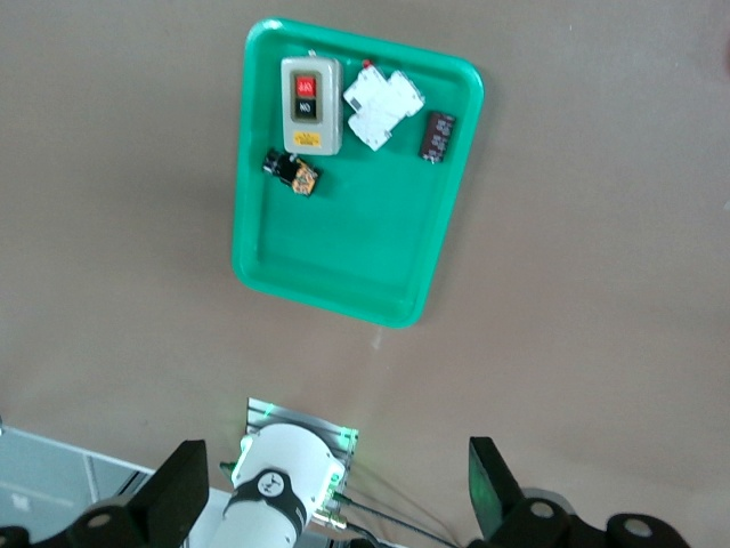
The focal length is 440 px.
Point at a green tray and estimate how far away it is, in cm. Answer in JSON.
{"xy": [350, 250], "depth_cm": 59.1}
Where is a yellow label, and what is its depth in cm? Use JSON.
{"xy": [302, 137], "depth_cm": 49.1}
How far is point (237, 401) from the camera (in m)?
0.76
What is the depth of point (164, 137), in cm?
56.9
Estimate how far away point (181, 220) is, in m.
0.62
